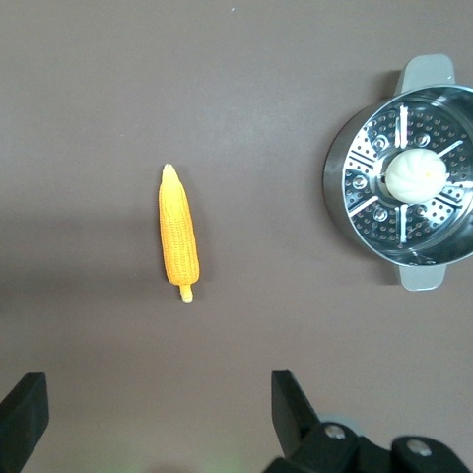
Question: Can you estimate how wide the corn actually is?
Answer: 4.8 cm

Question: The corn is how far from the camera?
Answer: 55.6 cm

Question: The corn: how long?
Answer: 20.9 cm

